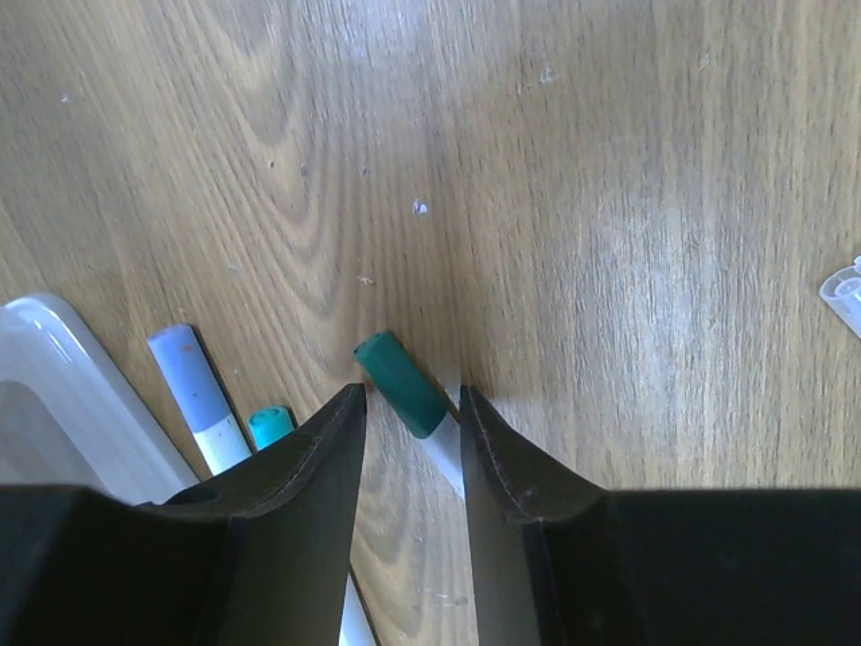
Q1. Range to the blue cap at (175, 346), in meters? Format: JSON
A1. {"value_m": 0.150}

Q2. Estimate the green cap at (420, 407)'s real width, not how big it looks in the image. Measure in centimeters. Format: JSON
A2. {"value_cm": 1.2}

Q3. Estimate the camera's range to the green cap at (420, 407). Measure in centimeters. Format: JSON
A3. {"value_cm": 15.0}

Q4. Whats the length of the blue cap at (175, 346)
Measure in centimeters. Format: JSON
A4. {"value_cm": 3.1}

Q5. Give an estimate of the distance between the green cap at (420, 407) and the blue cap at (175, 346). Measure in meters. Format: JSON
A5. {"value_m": 0.072}

